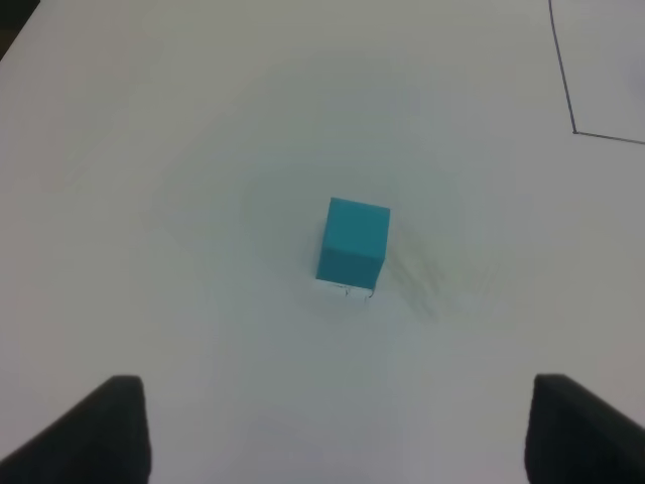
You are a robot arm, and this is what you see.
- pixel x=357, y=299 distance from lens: 409 mm
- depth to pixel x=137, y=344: 371 mm
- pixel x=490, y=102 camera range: 556 mm
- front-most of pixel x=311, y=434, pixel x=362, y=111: Pixel x=311, y=434
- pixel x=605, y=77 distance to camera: 603 mm
